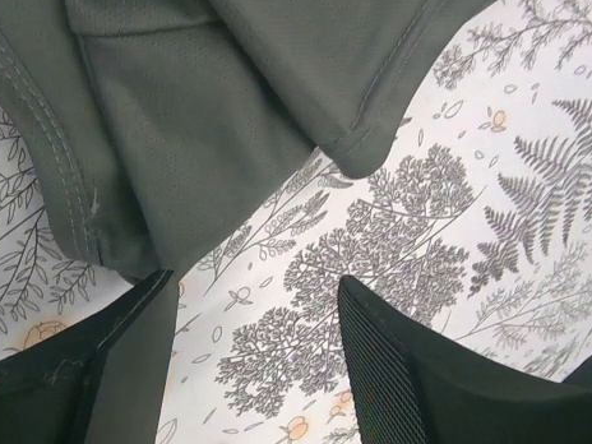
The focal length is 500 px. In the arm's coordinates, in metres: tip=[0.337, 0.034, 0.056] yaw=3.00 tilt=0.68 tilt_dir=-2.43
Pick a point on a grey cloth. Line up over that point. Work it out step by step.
Grey cloth: pixel (170, 56)
Going straight down, the gripper lands at: (220, 252)
Error right in the picture ≈ -0.012 m
Error up in the picture ≈ 0.064 m
Picture right, in the arm's axes = (cos(yaw), sin(yaw)) = (cos(3.00), sin(3.00)) = (-0.990, 0.141)
Picture up, in the arm's axes = (-sin(yaw), cos(yaw)) = (-0.141, -0.990)
Move = error right × picture right + error up × picture up = -0.012 × (-0.990, 0.141) + 0.064 × (-0.141, -0.990) = (0.003, -0.065) m
Goal = tip + move = (0.337, 0.034) + (0.003, -0.065) = (0.340, -0.031) m
Length of the move = √(0.003² + (-0.065)²) = 0.065 m
Lined up already (within 0.02 m)? 0.065 ≥ 0.02, so no
